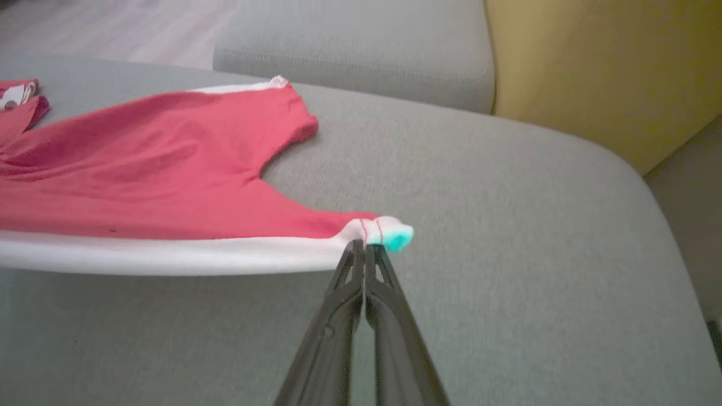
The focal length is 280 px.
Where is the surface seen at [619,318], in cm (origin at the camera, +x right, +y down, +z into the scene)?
(22.6, 8.1, 23.7)

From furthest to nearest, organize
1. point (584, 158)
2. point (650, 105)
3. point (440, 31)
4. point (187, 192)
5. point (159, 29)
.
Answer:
point (159, 29), point (440, 31), point (650, 105), point (584, 158), point (187, 192)

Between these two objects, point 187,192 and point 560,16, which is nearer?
point 187,192

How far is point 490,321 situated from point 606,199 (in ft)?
0.73

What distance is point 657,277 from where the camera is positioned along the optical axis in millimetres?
266

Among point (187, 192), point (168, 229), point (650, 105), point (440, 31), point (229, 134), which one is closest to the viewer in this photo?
point (168, 229)

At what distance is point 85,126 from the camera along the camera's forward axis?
0.27 m

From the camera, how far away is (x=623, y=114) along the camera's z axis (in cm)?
41.5

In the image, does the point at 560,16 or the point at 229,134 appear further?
the point at 560,16

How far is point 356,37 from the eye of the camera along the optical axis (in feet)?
1.64

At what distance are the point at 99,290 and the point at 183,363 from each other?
0.327 ft

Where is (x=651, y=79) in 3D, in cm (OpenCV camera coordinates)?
(40.4, -20.5, 36.5)

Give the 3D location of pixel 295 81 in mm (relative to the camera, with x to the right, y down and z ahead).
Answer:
(-124, -272, 521)

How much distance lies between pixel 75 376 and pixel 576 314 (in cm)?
40.4

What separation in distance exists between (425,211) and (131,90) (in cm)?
41.8

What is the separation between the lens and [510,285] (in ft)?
0.79

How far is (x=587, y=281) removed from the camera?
25.1 centimetres

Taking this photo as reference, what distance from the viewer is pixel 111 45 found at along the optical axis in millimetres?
1132

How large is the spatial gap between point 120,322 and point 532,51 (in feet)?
2.04

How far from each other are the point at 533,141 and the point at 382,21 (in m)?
0.37

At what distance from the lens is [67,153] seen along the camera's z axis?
0.26 metres

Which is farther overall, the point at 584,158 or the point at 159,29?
the point at 159,29

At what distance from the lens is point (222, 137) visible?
0.29 metres
